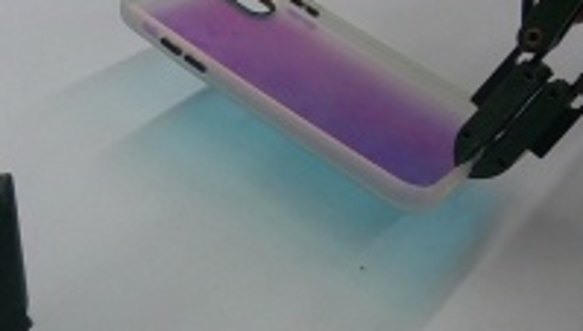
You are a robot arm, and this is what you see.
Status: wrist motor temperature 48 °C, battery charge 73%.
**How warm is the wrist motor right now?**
The wrist motor is at 48 °C.

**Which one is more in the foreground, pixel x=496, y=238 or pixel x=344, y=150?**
Pixel x=344, y=150

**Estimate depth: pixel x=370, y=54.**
Roughly 28.3 centimetres

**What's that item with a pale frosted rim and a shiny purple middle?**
A phone case

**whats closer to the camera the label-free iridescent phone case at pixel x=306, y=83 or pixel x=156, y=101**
The label-free iridescent phone case at pixel x=306, y=83

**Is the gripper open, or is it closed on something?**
Closed on something

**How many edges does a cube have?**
A cube has 12 edges.

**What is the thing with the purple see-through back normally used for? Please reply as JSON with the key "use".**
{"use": "protecting a phone from drops and scratches"}

